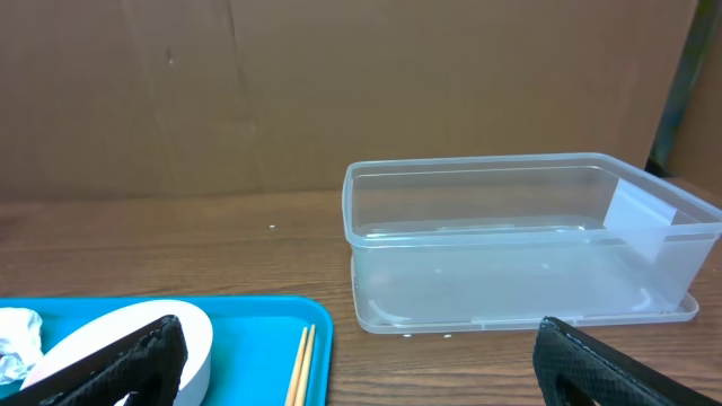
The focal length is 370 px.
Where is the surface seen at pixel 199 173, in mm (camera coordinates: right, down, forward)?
(-271, -49, 625)

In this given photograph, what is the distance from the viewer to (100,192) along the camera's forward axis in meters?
0.64

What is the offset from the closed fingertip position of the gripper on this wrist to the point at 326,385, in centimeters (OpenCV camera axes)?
(-2.3, 10.3, 17.9)

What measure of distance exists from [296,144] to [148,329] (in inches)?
21.21

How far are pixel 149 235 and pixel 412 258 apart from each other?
16.31 inches

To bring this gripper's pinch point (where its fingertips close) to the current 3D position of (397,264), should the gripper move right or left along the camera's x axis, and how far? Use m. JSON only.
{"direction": "right", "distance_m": 0.033}

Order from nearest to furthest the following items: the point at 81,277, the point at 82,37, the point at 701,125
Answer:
the point at 81,277
the point at 82,37
the point at 701,125

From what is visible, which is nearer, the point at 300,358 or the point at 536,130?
the point at 300,358

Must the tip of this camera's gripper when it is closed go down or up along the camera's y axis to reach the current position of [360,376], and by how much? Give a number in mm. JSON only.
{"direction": "down", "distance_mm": 108}

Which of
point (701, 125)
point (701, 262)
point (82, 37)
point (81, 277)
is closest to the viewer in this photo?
point (701, 262)

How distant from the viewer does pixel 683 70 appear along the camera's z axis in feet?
1.85

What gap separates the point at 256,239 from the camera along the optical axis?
0.50 m

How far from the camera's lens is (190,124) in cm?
58.5

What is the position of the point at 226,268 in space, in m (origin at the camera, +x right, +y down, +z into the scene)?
(-0.159, 0.081, 0.441)

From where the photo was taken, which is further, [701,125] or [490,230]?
[701,125]

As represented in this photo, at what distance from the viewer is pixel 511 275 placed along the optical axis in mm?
305

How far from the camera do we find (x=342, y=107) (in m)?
0.58

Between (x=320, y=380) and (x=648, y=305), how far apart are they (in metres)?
0.30

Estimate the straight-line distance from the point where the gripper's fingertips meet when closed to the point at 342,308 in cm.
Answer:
28.7

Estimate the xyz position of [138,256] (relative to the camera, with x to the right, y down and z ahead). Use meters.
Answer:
(-0.285, 0.072, 0.473)

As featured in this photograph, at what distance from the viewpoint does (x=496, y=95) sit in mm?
571

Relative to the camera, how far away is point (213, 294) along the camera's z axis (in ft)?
1.30

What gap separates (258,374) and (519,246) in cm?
23.4

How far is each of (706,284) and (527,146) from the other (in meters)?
0.30

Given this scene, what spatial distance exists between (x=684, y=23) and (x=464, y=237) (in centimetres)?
54.0

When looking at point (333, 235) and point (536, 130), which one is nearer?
point (333, 235)

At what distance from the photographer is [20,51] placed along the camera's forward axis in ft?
1.75
